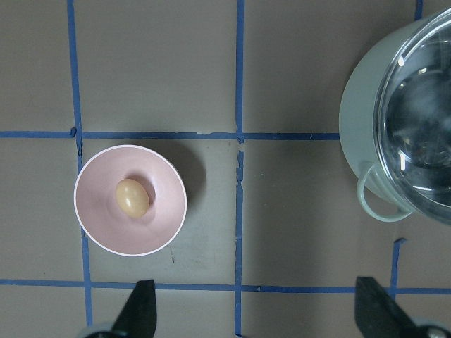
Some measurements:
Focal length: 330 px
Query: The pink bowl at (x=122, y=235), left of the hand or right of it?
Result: left
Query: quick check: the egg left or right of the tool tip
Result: left
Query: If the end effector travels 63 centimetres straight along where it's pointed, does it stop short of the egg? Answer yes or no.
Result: no
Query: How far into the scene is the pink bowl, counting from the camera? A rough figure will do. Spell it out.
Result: forty-six centimetres
